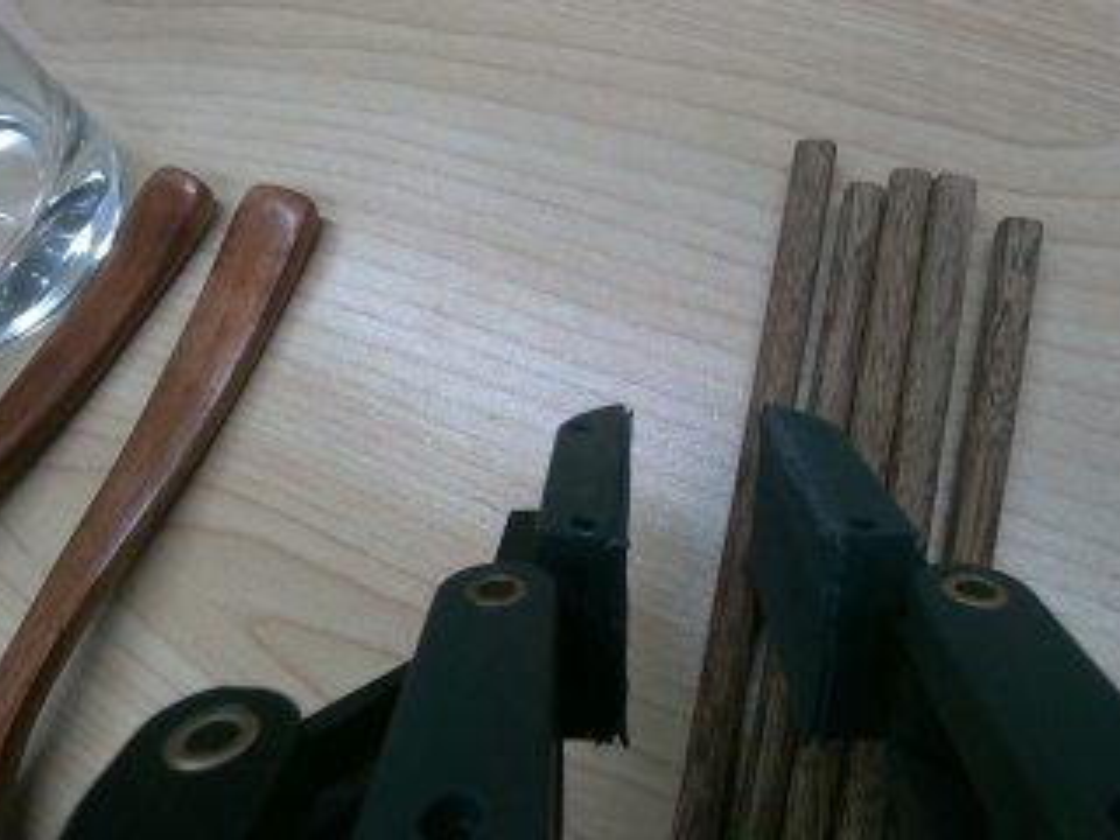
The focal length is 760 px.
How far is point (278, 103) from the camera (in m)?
0.162
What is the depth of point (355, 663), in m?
0.122
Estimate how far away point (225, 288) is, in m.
0.141
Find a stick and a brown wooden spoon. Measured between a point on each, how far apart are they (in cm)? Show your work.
Stick: at (796, 253), depth ≈ 12.9 cm
Brown wooden spoon: at (169, 215), depth ≈ 14.8 cm
Difference across the image ≈ 11.9 cm
Depth difference = 14.8 - 12.9 = 1.9 cm
Distance = √(difference across the image² + depth difference²) = √(11.9² + 1.9²) = 12.1 cm
